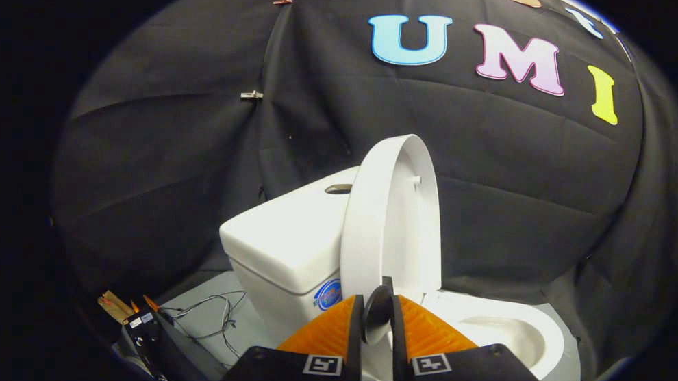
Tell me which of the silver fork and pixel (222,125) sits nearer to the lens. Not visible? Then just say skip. skip
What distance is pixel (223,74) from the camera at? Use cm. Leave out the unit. 72.9
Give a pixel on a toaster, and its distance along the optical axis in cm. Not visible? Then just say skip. skip
